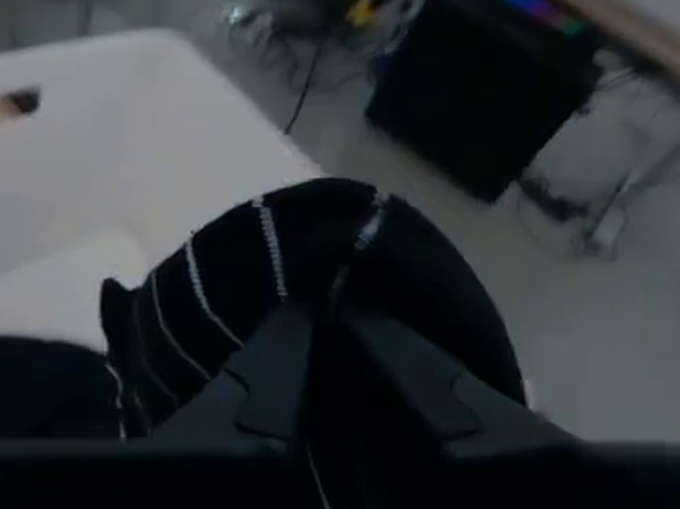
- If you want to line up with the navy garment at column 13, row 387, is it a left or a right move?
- left
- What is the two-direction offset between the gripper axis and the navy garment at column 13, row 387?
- left 0.190 m and down 0.201 m
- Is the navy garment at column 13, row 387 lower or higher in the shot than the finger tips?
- lower
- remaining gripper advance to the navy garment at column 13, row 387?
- 0.245 m
